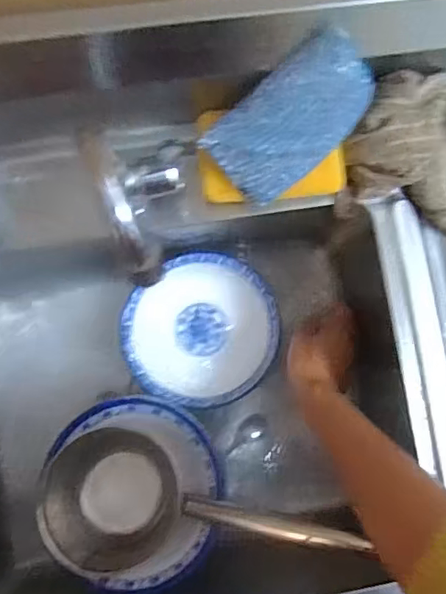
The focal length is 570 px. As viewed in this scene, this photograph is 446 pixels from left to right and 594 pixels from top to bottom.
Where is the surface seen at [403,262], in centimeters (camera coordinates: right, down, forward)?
(15.0, -2.9, 46.2)

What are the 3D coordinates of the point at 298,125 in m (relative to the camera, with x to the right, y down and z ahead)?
(0.055, -0.123, 0.405)

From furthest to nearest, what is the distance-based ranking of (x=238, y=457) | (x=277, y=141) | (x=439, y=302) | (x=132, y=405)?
(x=238, y=457) → (x=132, y=405) → (x=439, y=302) → (x=277, y=141)

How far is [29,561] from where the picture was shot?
0.614 meters

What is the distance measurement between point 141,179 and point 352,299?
29.0 centimetres

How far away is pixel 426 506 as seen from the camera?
376 mm

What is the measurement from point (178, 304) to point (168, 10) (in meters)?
0.334

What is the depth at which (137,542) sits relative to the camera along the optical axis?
51.6 cm

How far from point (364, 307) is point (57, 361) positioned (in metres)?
0.339

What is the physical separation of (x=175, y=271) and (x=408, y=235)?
0.270 meters

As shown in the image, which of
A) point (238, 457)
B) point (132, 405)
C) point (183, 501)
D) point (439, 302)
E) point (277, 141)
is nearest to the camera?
point (277, 141)

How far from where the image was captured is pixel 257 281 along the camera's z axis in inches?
23.57

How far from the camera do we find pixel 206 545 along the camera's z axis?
52.6cm

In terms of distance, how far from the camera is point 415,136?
0.412 meters

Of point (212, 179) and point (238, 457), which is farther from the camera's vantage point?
point (238, 457)

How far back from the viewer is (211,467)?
0.541 metres

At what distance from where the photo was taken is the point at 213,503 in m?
0.521

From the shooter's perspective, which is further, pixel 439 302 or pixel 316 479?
pixel 316 479

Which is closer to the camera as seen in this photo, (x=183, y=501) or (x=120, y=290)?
(x=183, y=501)

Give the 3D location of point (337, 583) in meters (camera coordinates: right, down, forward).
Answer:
(0.104, 0.259, 0.514)

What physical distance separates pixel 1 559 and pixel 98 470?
5.61 inches

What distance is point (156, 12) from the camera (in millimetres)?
362

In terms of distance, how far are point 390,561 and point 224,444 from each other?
27.4 cm
